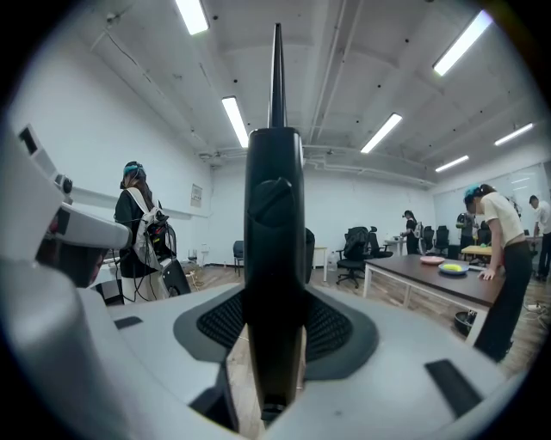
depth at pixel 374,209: 3.61 m
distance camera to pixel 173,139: 2.15 m
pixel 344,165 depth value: 3.37 m
